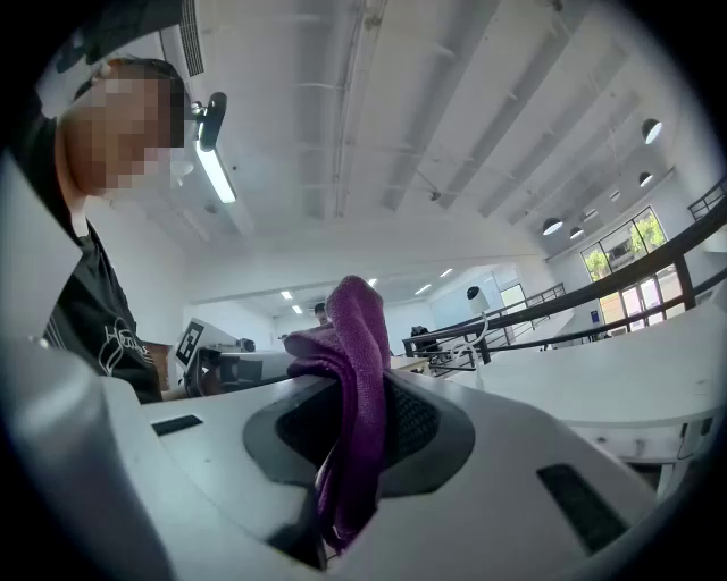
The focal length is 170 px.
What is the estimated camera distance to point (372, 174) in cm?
263.5

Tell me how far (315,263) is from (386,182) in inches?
79.53

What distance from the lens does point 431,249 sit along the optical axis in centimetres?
373.8

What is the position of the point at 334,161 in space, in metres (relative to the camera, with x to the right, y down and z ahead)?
(-0.418, -1.800, 2.127)

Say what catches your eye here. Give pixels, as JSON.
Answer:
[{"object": "cloth", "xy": [356, 351]}]

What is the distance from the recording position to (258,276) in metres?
2.81

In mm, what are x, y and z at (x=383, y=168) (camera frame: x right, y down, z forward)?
(335, -2013, 2567)

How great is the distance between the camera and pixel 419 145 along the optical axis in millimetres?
2236

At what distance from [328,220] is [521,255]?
244.77 inches

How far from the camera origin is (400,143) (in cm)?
217.2

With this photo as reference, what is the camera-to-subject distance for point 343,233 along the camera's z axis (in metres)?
3.32

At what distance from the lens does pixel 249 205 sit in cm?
241.1

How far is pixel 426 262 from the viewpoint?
3.62 meters

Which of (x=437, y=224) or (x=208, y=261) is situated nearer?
(x=208, y=261)

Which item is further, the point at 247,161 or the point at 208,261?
the point at 208,261

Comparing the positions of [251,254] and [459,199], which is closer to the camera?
[251,254]

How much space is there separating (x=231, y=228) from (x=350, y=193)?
2.29 m

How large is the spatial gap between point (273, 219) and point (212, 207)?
3.519 feet
